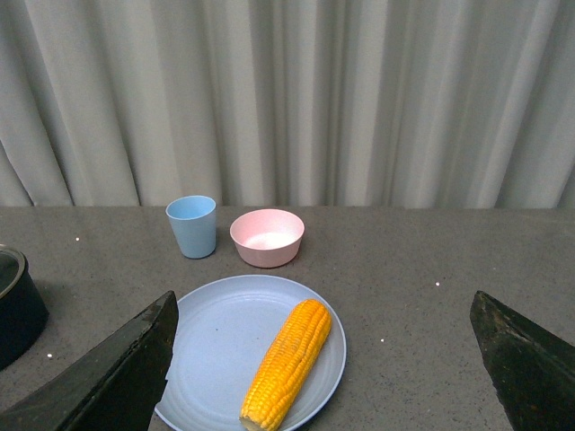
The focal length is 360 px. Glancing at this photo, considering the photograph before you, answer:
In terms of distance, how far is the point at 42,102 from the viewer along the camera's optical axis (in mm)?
655

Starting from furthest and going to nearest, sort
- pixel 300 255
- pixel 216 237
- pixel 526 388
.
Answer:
pixel 216 237 > pixel 300 255 > pixel 526 388

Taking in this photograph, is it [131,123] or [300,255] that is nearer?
[300,255]

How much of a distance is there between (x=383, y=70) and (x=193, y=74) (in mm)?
324

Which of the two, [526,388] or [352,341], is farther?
[352,341]

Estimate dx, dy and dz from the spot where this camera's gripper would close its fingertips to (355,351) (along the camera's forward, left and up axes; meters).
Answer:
(0.322, -0.072, -0.133)

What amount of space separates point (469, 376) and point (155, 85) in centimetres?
62.7

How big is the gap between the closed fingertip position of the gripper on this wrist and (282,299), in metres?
0.389

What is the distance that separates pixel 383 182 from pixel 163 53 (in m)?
0.473

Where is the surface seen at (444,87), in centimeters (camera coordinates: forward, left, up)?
(61.0, -26.8, 22.8)

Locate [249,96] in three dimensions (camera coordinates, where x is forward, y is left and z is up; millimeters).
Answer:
(629, 68, 217)

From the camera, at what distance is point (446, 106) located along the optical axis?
0.626m

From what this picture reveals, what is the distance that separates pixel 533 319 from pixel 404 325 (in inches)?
6.78

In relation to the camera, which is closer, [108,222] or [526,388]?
[526,388]

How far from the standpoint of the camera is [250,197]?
0.739 meters

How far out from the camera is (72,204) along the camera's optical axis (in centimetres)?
76.2

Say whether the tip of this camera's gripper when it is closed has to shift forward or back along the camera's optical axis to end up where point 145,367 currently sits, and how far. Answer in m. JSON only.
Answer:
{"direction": "back", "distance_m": 0.020}

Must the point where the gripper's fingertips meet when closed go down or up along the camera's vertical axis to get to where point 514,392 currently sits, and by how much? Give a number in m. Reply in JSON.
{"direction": "down", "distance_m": 0.018}

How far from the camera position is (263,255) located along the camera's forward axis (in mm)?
541

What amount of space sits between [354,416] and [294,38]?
565 mm

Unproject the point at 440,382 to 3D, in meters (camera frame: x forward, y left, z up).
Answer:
(0.386, -0.166, -0.177)

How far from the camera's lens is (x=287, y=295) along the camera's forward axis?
1.571ft

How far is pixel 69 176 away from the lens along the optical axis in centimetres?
72.9

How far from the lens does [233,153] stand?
2.303 ft

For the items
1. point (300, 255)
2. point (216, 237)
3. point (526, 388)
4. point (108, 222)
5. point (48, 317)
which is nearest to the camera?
point (526, 388)

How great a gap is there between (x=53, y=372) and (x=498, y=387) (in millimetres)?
472

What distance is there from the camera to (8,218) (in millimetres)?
712
